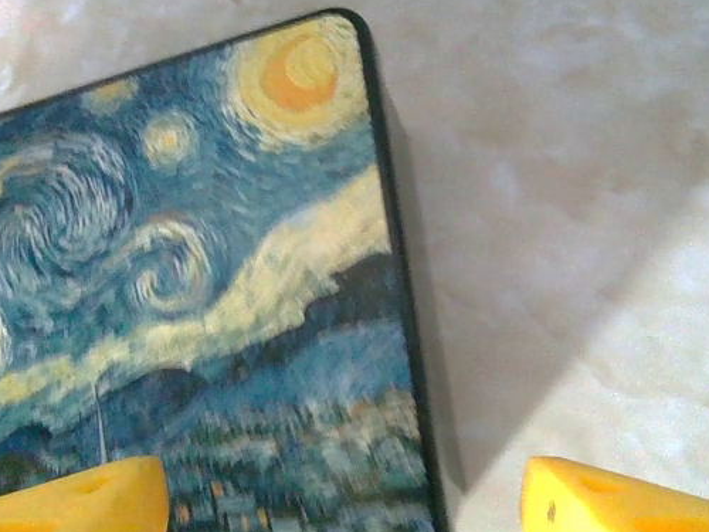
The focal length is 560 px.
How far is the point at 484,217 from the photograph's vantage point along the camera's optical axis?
0.241 m

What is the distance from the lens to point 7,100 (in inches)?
12.78

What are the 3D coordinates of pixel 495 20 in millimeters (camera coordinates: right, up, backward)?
(64, 111, -254)

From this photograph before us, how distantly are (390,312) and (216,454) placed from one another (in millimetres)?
67

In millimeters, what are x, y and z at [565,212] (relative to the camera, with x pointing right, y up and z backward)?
(87, 22, -233)

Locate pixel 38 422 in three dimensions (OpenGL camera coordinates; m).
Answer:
(-0.106, -0.052, -0.182)

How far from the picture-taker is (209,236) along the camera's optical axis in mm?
176

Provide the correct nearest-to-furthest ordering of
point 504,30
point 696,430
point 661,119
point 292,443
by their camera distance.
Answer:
point 292,443, point 696,430, point 661,119, point 504,30

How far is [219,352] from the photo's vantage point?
6.63 inches

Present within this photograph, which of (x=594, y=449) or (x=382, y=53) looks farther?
(x=382, y=53)

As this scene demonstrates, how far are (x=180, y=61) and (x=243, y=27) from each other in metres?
0.112

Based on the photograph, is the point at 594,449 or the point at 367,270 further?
the point at 594,449

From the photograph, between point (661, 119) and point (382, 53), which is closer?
point (661, 119)

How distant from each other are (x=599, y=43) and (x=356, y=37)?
126 mm

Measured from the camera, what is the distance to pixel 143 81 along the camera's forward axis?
7.59 inches

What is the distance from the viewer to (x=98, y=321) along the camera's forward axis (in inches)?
7.16

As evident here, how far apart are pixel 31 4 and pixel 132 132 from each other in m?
0.216

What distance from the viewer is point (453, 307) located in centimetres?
23.8

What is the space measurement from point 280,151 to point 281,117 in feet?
0.037

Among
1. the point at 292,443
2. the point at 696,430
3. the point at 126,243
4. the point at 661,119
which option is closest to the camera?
the point at 292,443

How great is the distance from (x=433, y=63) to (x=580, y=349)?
0.467 ft

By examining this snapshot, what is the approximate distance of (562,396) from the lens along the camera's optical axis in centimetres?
22.2

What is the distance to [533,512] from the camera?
0.090m
